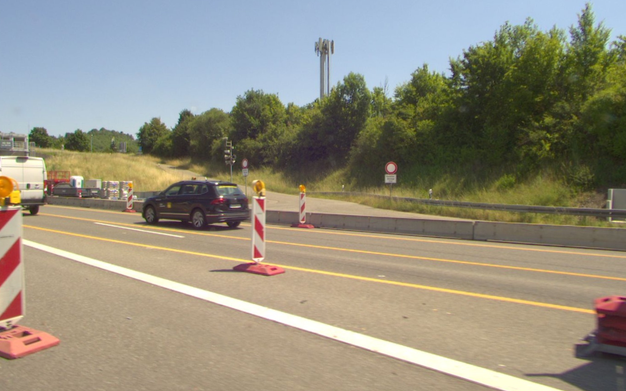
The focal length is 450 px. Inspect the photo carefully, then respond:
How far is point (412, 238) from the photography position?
45.4 feet

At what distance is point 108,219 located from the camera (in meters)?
18.6

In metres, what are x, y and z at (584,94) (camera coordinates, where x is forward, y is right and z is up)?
(28.72, 17.01, 6.09)

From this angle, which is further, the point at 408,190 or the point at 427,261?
the point at 408,190

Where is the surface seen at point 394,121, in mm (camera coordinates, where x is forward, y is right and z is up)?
(38850, 6967, 6135)

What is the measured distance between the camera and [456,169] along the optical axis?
3322cm

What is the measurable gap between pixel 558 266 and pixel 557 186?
17.6 metres

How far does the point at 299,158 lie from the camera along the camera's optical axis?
54.9 m

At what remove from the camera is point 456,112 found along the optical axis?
35.7m

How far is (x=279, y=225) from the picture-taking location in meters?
17.9

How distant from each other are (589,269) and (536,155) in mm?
20793

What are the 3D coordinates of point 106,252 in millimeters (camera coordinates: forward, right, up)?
(9766, -4569, -1212)

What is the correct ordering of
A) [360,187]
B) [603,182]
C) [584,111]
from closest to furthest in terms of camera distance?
[603,182] < [584,111] < [360,187]

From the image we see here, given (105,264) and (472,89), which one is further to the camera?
(472,89)

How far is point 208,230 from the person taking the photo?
49.0ft

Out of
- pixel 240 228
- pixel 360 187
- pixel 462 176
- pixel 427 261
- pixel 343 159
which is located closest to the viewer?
pixel 427 261

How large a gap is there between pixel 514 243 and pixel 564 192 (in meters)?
12.5

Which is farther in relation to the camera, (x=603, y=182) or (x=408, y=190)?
(x=408, y=190)

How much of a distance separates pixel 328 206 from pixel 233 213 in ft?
57.3

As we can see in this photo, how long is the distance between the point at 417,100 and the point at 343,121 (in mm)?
10081

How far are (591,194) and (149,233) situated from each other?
21.0 m

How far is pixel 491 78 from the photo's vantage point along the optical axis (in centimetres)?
3382

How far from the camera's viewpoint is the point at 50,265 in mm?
8112
